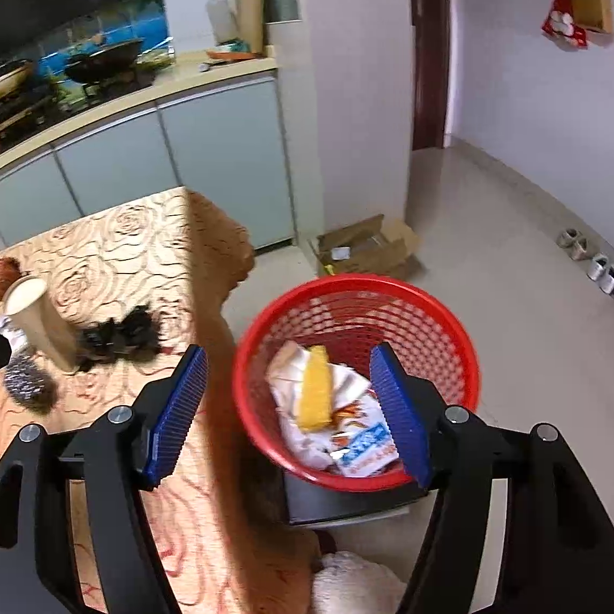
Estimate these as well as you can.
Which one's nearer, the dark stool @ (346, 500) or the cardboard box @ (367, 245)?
The dark stool
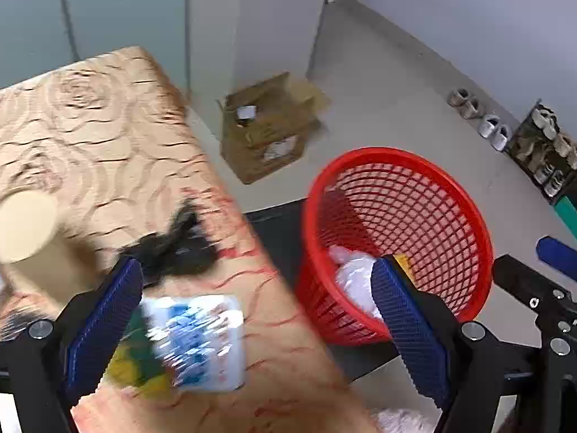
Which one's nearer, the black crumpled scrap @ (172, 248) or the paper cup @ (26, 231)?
The paper cup
